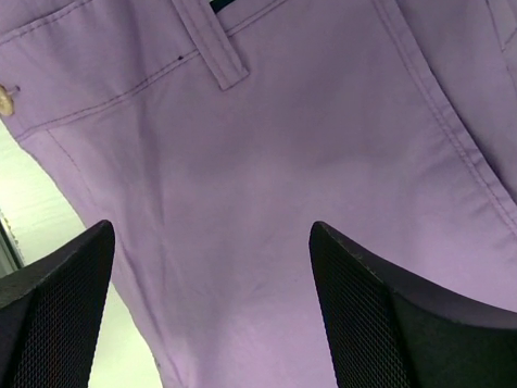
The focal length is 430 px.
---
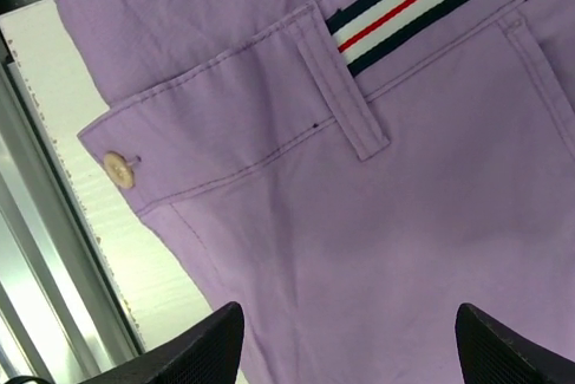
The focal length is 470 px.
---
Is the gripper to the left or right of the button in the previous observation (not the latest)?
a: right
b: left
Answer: a
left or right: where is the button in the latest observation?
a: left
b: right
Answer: a
